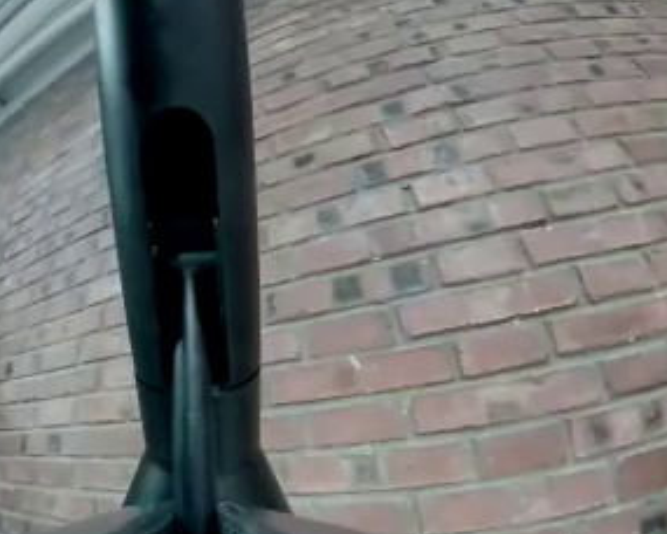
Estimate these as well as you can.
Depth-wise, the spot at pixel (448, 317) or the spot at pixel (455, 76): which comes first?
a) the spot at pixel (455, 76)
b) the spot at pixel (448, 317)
b

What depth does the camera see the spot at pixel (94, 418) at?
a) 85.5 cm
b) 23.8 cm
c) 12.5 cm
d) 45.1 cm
d

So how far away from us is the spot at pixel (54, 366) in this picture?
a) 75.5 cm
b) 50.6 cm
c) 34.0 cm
b

